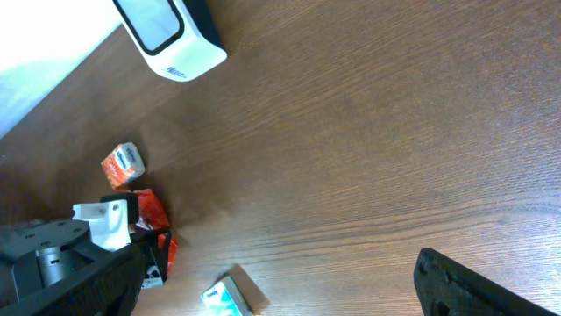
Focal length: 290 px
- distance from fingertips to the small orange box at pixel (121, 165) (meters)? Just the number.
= 0.449
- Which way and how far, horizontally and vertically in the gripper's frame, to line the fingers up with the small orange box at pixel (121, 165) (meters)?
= 0.259 left and 0.133 down
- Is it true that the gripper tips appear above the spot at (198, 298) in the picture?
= yes
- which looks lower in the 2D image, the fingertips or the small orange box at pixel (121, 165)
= the fingertips
